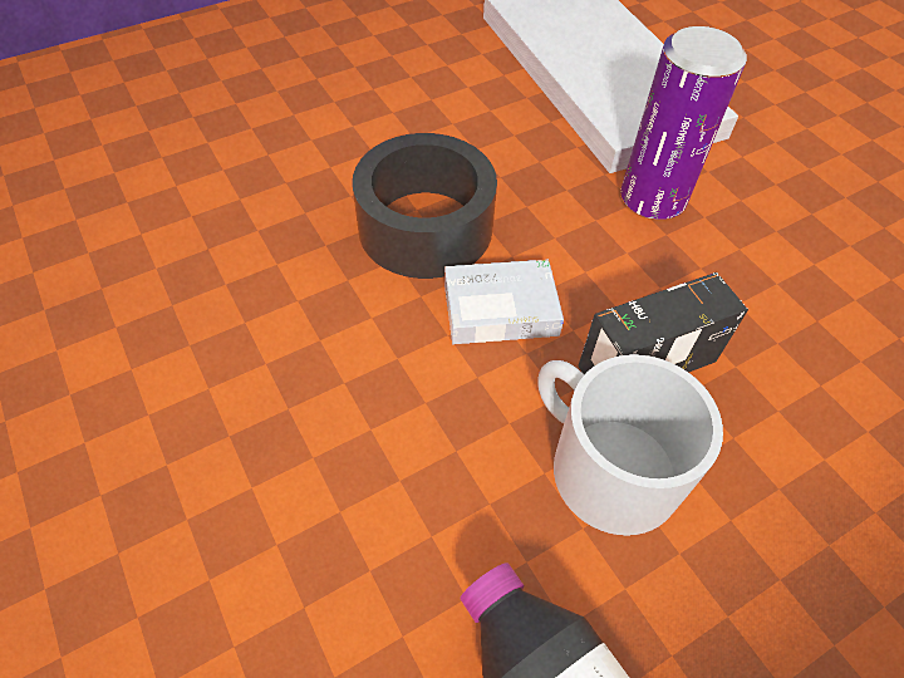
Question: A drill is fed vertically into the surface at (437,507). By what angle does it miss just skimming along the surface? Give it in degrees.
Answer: 90

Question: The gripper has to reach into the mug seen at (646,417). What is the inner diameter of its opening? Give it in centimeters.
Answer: 6.8

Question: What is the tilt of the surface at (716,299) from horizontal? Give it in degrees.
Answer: 0

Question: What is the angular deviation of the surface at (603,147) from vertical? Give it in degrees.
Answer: 1

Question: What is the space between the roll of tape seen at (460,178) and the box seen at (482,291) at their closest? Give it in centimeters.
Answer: 0.7

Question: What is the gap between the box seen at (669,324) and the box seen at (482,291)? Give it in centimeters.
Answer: 2.6

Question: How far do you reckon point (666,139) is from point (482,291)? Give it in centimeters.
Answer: 16.6

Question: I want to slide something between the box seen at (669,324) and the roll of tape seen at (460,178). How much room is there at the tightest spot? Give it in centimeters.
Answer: 11.2

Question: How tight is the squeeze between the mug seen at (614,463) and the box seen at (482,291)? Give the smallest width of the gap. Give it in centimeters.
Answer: 5.2

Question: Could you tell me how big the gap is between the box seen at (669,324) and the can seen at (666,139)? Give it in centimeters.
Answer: 9.9

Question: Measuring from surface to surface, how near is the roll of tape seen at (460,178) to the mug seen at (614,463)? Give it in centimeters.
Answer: 12.0

